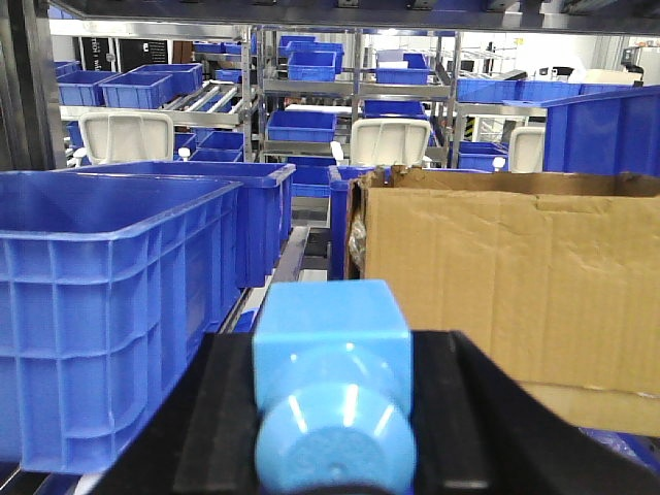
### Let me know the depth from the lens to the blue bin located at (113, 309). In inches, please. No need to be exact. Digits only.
13

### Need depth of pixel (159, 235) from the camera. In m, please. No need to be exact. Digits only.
0.38

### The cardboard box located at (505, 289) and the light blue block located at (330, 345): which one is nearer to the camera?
light blue block

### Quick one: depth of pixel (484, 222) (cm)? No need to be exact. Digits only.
42

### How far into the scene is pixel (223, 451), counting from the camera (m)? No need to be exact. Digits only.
0.08

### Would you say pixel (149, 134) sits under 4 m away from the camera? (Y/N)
Y.

